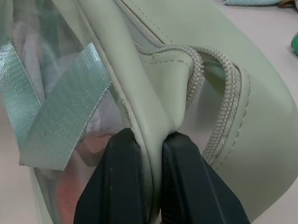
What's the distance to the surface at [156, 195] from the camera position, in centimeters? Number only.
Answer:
8.2
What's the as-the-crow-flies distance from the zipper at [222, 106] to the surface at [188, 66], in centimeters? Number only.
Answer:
1.7
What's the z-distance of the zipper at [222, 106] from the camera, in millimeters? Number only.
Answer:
100
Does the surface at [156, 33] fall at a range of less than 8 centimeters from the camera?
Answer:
Nope
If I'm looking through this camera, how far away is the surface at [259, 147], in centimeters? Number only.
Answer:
10.5
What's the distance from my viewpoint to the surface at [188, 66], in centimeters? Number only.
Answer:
10.0
